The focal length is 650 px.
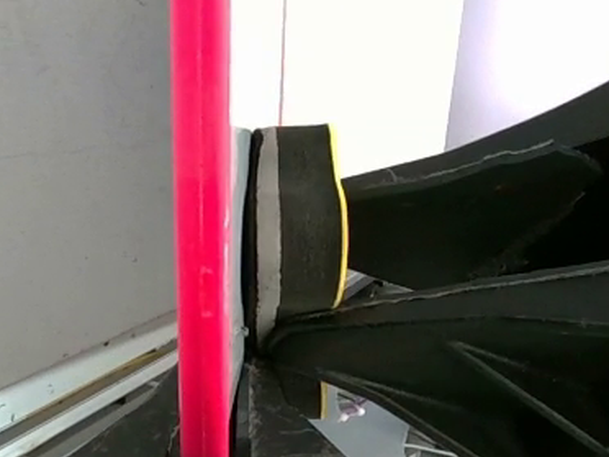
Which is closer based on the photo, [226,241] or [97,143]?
[226,241]

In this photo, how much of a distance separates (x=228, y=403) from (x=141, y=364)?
269 mm

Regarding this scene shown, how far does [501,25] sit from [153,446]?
790 millimetres

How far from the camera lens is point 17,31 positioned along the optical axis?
0.234 metres

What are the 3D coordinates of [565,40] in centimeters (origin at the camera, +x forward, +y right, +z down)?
(76.5, 29.0, -20.8)

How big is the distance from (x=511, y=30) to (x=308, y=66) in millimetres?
431

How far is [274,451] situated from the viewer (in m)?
0.083

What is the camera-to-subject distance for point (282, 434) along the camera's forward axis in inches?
3.53

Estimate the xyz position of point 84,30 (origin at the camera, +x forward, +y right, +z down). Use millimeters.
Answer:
(263, -90, -81)

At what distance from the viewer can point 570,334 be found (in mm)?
125

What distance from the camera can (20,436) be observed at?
264 millimetres

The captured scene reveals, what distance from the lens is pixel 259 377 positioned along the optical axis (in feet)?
0.393

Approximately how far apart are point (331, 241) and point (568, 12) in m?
0.740

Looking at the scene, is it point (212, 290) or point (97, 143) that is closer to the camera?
point (212, 290)

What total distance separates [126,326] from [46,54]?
0.444 ft

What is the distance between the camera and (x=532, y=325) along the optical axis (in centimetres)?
12.4

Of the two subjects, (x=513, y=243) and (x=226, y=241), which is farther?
(x=513, y=243)

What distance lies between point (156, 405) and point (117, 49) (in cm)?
21.7

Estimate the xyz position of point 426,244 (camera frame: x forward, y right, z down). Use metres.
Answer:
(0.164, 0.030, 0.004)

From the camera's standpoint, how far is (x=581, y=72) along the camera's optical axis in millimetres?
765

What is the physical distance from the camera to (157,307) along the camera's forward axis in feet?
1.105

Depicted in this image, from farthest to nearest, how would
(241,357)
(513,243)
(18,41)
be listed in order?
(18,41), (513,243), (241,357)

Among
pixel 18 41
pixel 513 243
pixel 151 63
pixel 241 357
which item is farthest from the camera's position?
pixel 151 63
